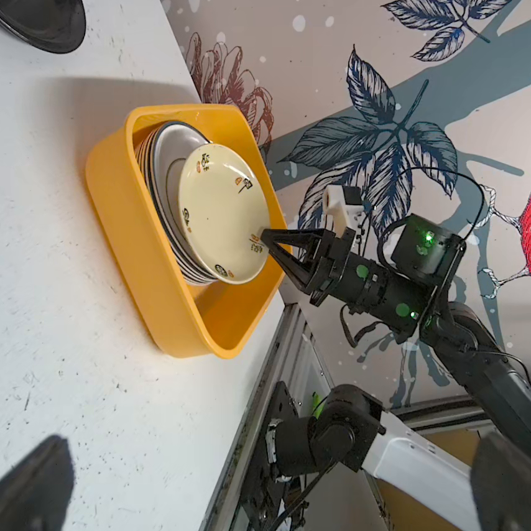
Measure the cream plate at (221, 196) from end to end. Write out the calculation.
True size ≈ 15.2 cm
Edge pixels: (201, 146), (246, 281)
Size in pixels = √((246 - 201)² + (281 - 146)²) = 142 px
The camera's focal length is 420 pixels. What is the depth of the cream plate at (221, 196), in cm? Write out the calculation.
Depth = focal length × true size / size in pixels = 420 × 15.2 / 142 = 45.0 cm
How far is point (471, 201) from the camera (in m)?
0.71
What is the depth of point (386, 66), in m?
0.69
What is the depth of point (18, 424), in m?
0.28
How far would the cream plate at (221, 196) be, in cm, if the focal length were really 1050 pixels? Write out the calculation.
Depth = focal length × true size / size in pixels = 1050 × 15.2 / 142 = 112.4 cm
